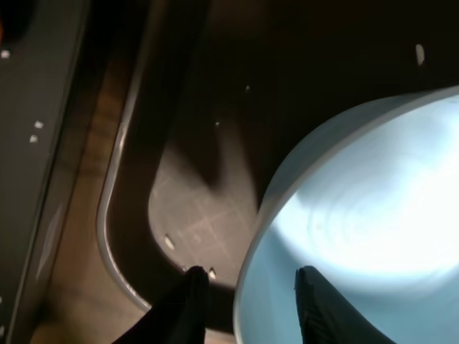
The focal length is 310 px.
Question: Would the gripper still be short of the light blue cup located at 406,205 after advancing 7.1 cm in the direction it points? Answer yes or no.
Answer: no

Question: What lateral and vertical jog brings the TCP onto the line toward the light blue cup located at 406,205?
Answer: right by 6.3 cm / up by 0.7 cm

